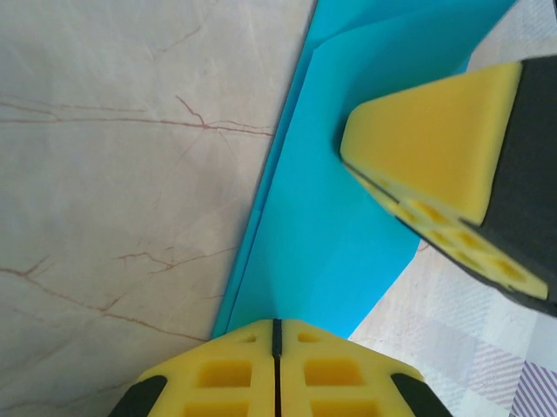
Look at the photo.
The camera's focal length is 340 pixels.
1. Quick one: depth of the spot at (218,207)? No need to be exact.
About 7 centimetres
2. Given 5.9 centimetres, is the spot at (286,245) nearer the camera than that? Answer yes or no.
No
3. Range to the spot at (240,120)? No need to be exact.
About 7 centimetres
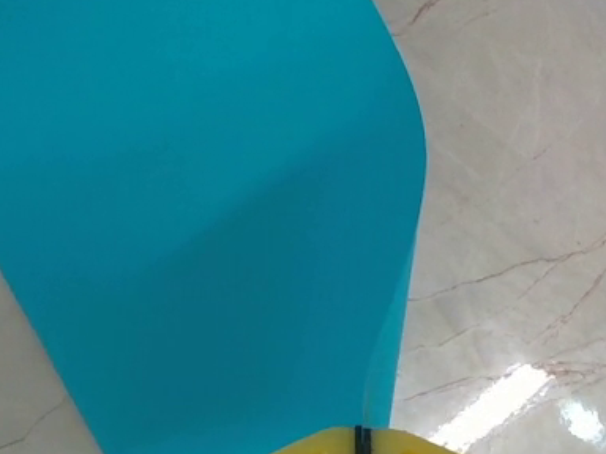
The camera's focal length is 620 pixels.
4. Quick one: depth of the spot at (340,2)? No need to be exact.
About 15 centimetres
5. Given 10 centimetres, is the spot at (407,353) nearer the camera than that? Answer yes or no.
No
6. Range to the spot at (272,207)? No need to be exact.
About 14 centimetres
